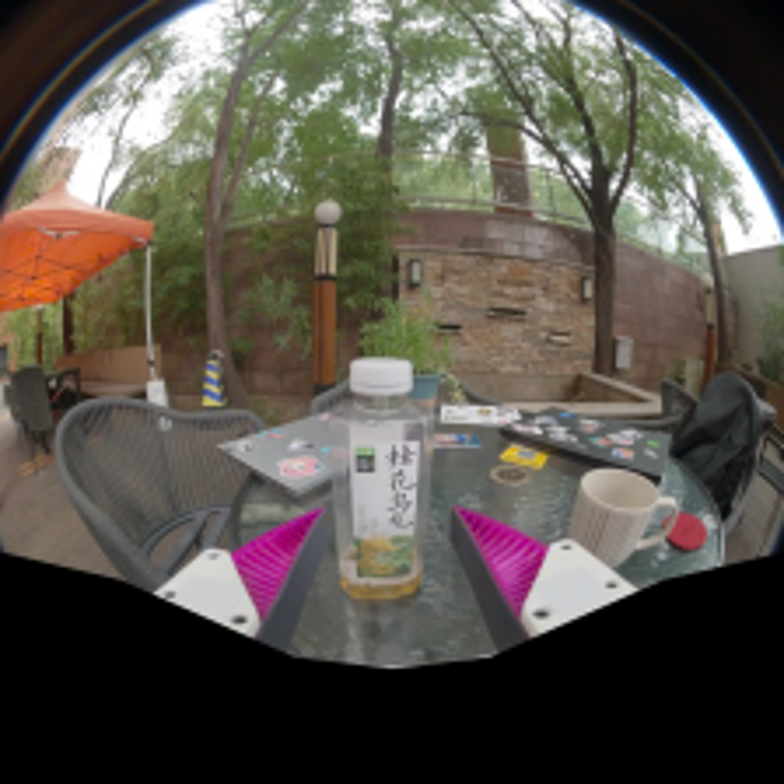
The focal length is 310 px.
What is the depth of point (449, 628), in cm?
18.2
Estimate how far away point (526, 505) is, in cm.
35.5
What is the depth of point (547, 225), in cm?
307.3
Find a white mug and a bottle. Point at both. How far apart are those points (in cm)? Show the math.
White mug: at (614, 509), depth ≈ 18.7 cm
Bottle: at (379, 446), depth ≈ 18.8 cm
Gap across the image ≈ 20.1 cm
Depth gap = 18.8 - 18.7 = 0.1 cm
Straight-line distance = sqrt(gap across the image^2 + depth gap^2) = sqrt(20.1^2 + 0.1^2) = 20.1 cm
